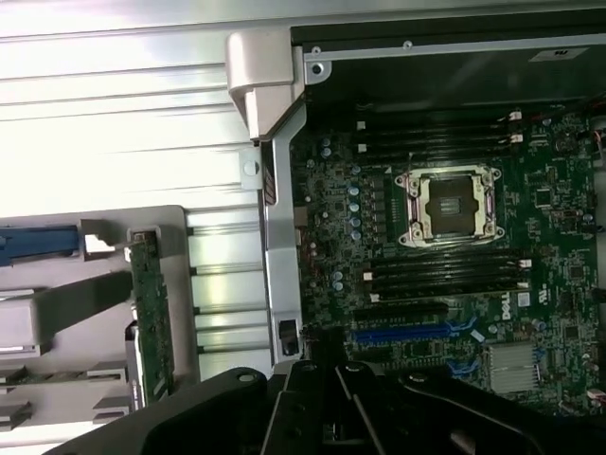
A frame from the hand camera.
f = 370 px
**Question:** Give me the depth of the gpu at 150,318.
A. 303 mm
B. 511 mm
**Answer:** A.

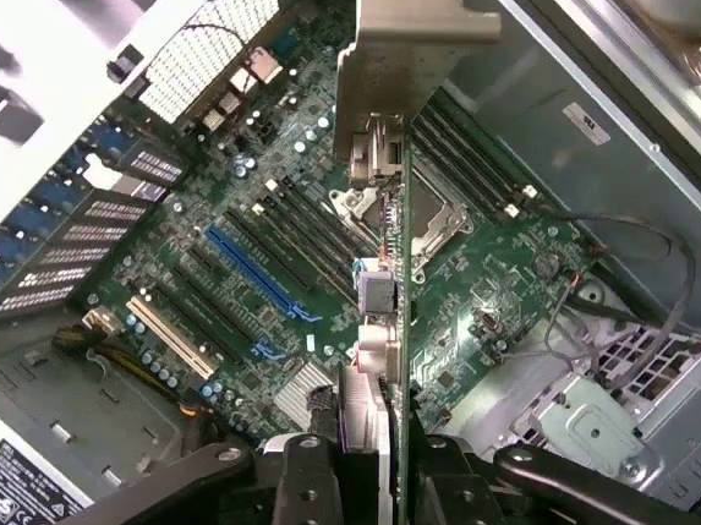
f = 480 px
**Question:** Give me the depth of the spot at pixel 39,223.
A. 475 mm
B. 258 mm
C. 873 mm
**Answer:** B.

